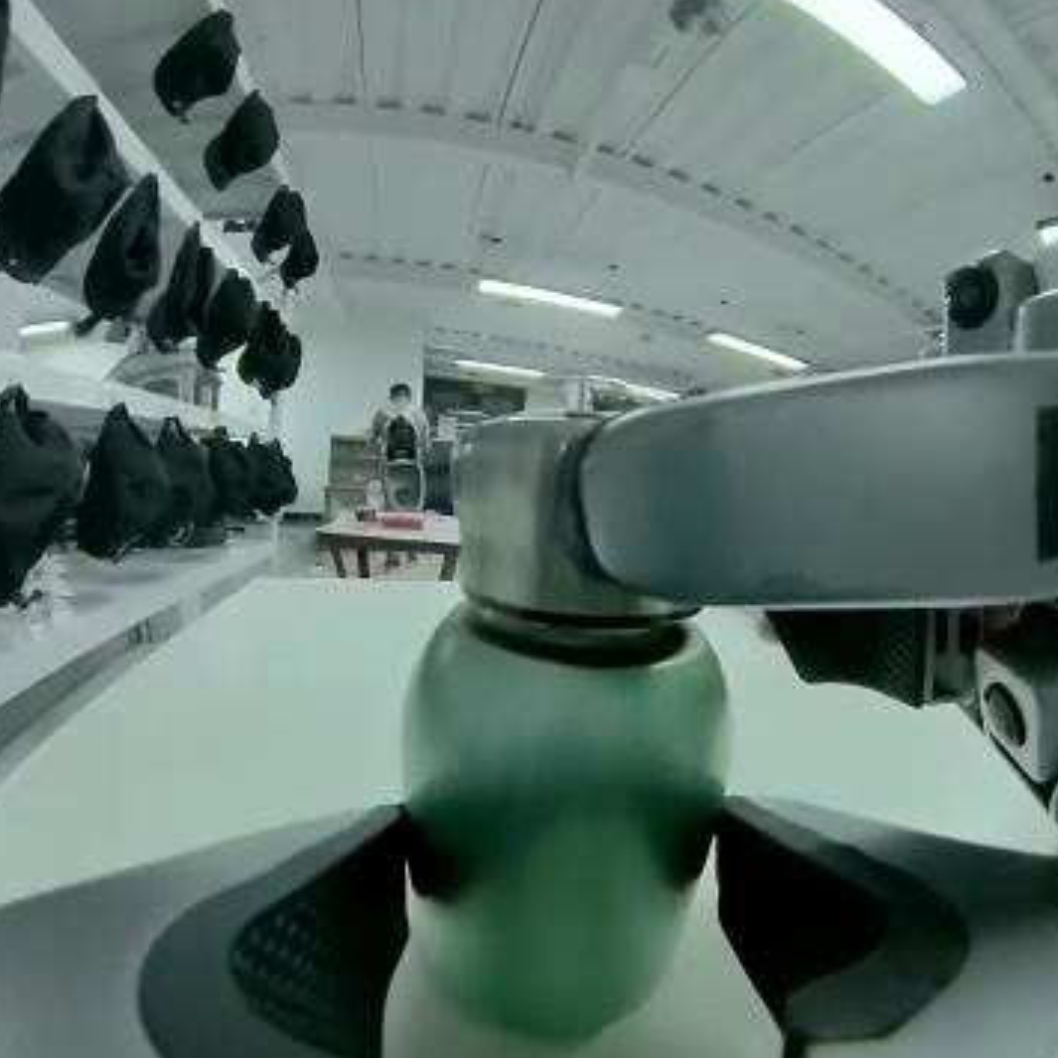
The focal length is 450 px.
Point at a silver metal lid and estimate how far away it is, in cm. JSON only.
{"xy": [517, 505], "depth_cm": 7.6}
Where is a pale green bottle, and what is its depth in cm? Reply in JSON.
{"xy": [564, 722], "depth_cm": 7.8}
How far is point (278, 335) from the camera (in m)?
1.17
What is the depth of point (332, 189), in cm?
229.5
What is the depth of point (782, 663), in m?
0.38
